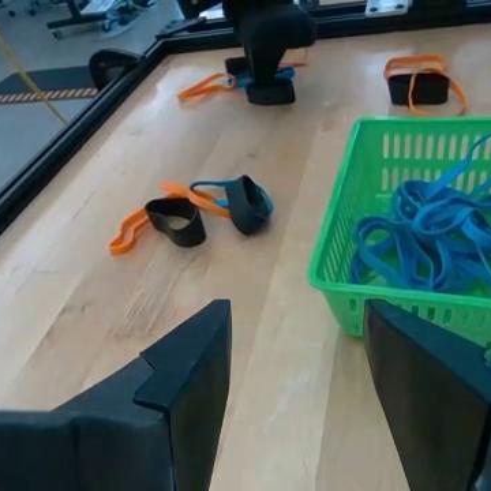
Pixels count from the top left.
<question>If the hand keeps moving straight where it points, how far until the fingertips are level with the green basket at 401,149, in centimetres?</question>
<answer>21 centimetres</answer>
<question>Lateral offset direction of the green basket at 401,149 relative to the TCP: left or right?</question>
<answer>right</answer>
